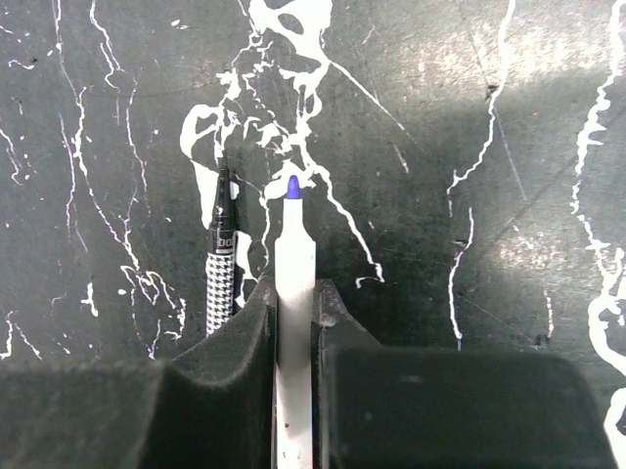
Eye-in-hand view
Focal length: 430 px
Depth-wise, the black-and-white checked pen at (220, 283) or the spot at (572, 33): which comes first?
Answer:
The spot at (572, 33) is nearer the lens.
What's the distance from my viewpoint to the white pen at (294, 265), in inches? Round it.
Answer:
Maybe 5in.
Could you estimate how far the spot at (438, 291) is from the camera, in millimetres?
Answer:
139mm from the camera.
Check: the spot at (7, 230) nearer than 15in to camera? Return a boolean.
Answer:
True
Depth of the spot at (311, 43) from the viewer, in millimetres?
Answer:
Its depth is about 134mm.
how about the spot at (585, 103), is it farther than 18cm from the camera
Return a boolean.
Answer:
False
